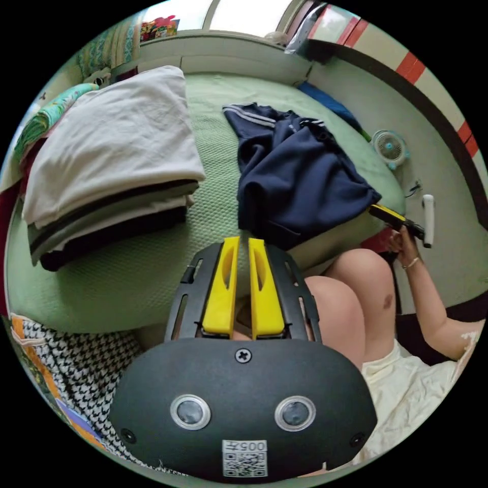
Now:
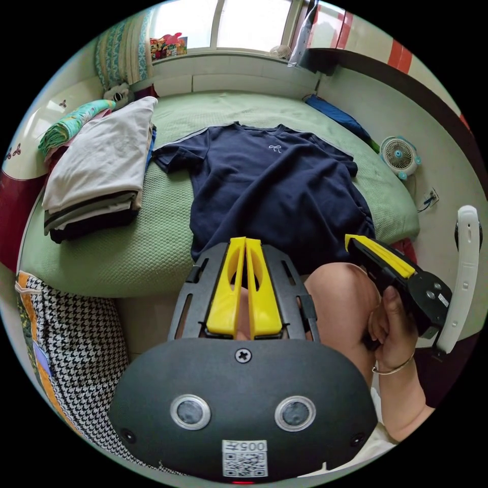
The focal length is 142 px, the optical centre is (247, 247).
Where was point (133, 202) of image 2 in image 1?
[187, 198]
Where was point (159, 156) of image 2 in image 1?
hidden
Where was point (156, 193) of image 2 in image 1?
[205, 185]
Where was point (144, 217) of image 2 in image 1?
[198, 216]
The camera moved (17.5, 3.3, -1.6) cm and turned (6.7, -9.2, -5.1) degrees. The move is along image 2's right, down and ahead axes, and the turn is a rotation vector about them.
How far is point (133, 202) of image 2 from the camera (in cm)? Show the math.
Match in image 1: (187, 198)
Lens distortion: too large to triangulate
Depth by eye ≈ 21.6 cm
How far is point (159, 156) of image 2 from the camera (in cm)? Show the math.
Match in image 1: hidden, so can't triangulate
Depth by eye ≈ 29.3 cm
